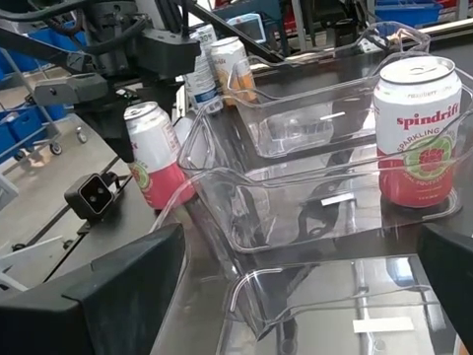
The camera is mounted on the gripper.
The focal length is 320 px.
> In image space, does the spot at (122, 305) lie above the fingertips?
No.
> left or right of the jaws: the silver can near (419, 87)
For the silver can near (419, 87), it's right.
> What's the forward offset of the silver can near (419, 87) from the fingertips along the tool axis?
Estimated 14.9 cm.
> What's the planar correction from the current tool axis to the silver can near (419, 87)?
Go 9.8 cm to the right and 3.7 cm up.
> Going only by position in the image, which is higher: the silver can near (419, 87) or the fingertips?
The silver can near (419, 87) is higher in the image.
